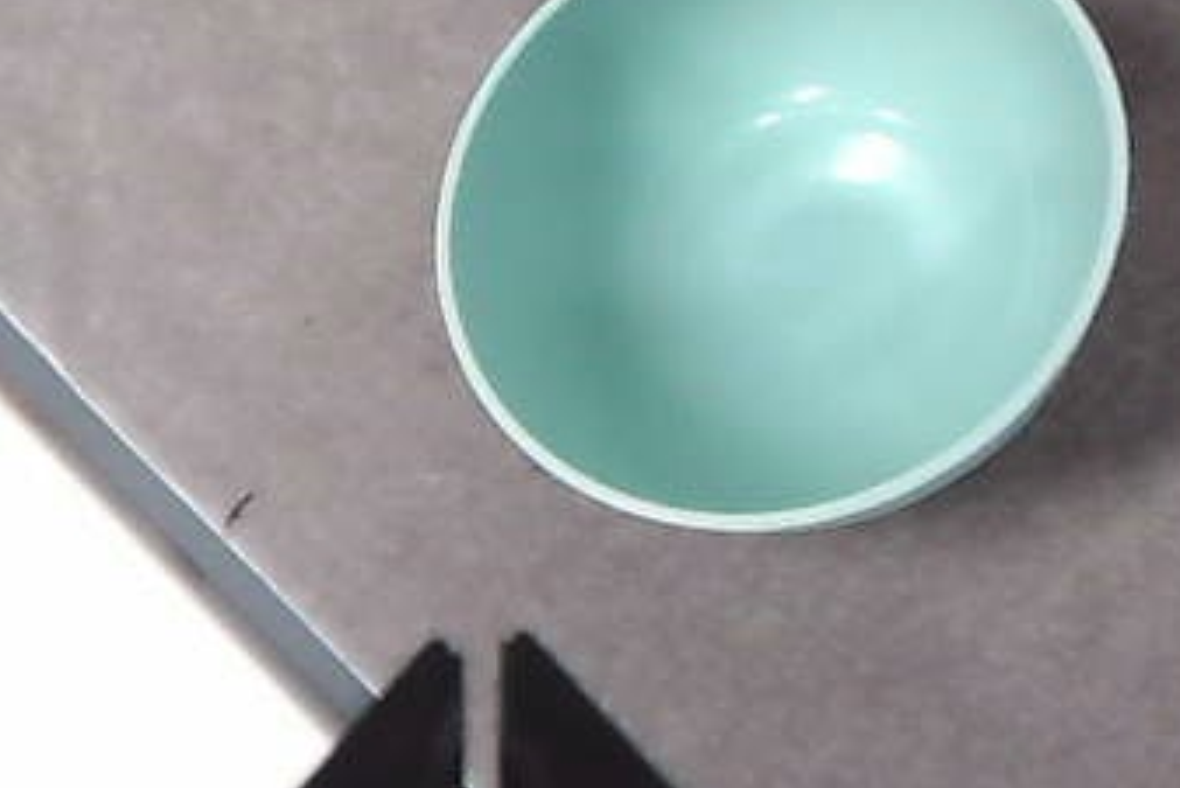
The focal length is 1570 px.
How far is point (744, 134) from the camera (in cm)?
32.9
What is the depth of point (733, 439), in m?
0.304
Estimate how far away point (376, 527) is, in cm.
34.4
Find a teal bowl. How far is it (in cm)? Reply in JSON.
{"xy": [782, 204], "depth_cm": 32.7}
